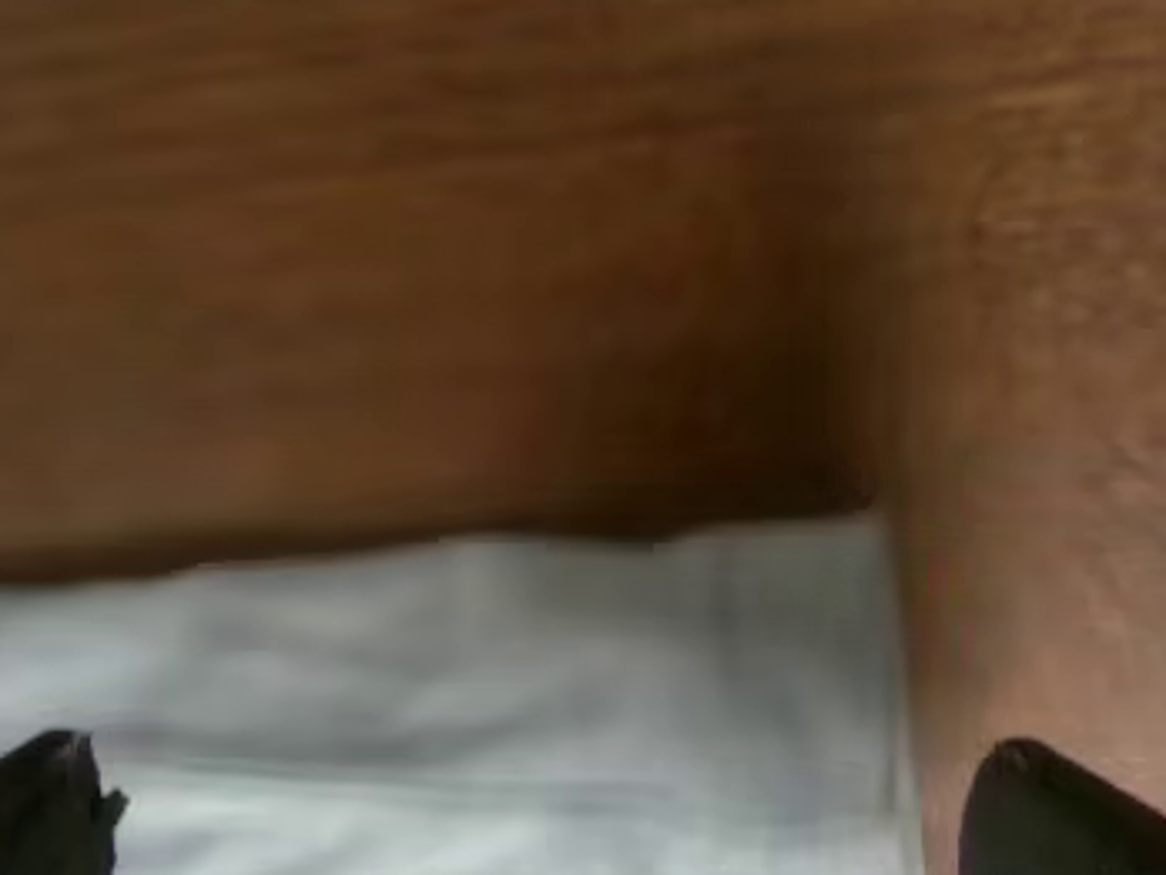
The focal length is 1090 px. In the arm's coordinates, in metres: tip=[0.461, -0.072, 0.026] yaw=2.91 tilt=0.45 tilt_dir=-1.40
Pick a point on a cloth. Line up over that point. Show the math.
Cloth: at (504, 762)
Going straight down, the gripper lands at: (586, 694)
Offset right in the picture ≈ -0.009 m
Offset up in the picture ≈ -0.008 m
Picture right, in the arm's axes = (cos(yaw), sin(yaw)) = (cos(2.91), sin(2.91)) = (-0.973, 0.230)
Picture up, in the arm's axes = (-sin(yaw), cos(yaw)) = (-0.230, -0.973)
Move = offset right × picture right + offset up × picture up = -0.009 × (-0.973, 0.230) + (-0.008) × (-0.230, -0.973) = (0.011, 0.006) m
Goal = tip + move = (0.461, -0.072) + (0.011, 0.006) = (0.472, -0.066) m
Length of the move = √(0.011² + 0.006²) = 0.013 m
Lined up before the move (within 0.02 m)? 0.013 < 0.02, so yes
